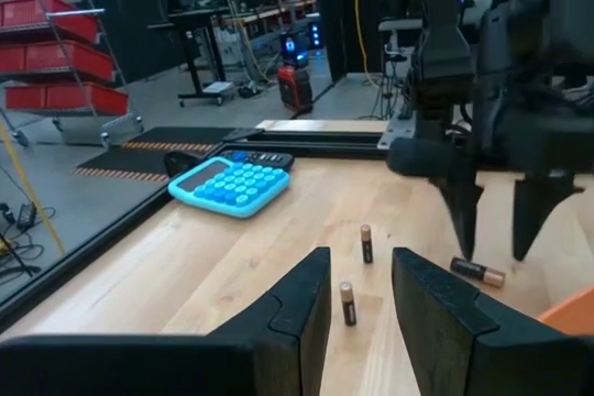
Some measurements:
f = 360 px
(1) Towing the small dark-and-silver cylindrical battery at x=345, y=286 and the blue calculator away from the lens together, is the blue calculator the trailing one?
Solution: no
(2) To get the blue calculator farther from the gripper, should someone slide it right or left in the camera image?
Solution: left
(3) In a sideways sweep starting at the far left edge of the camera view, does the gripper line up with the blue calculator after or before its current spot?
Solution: before
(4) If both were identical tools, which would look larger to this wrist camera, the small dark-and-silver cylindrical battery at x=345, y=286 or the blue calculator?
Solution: the small dark-and-silver cylindrical battery
